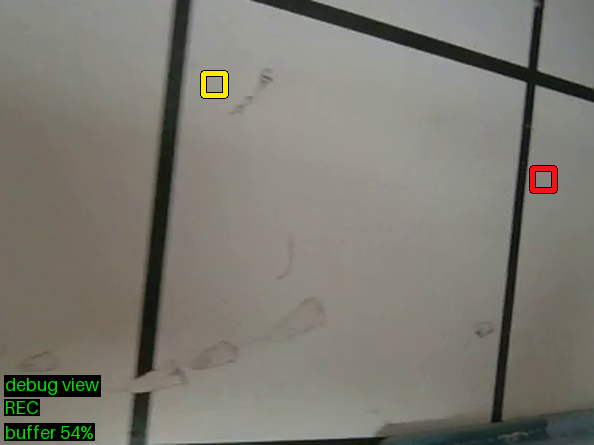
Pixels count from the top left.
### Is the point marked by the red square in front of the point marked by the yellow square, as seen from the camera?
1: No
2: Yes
1

